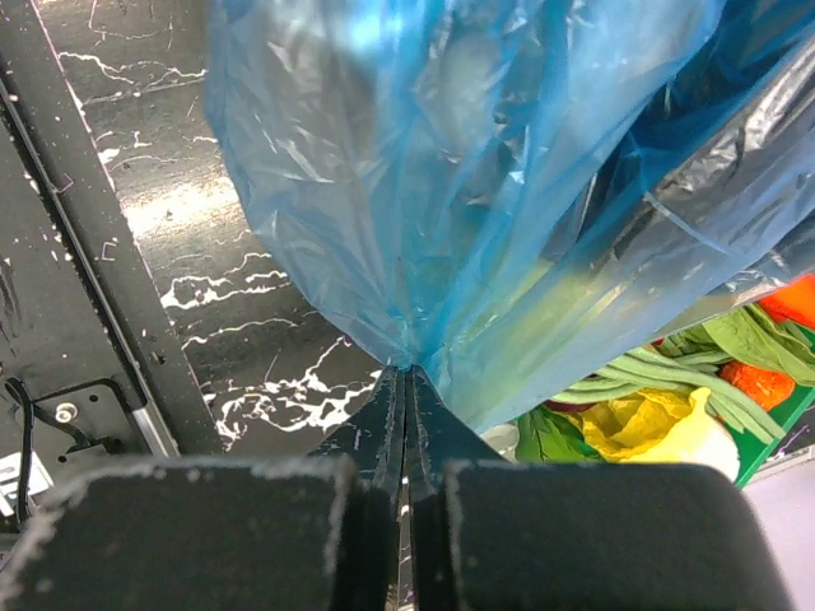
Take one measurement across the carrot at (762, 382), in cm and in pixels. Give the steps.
True size: about 5.2 cm
Opposite edges: (735, 362), (785, 399)
Size in pixels = sqrt((785 - 735)^2 + (399 - 362)^2) = 62 px
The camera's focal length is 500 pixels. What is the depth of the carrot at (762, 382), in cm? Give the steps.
Distance from the camera = focal length * true size / size in pixels = 500 * 5.2 / 62 = 41.9 cm
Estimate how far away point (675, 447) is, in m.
0.376
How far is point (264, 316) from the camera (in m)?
0.388
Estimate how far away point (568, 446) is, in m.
0.365
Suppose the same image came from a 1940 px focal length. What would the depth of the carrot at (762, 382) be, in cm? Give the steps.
Distance from the camera = focal length * true size / size in pixels = 1940 * 5.2 / 62 = 162.7 cm
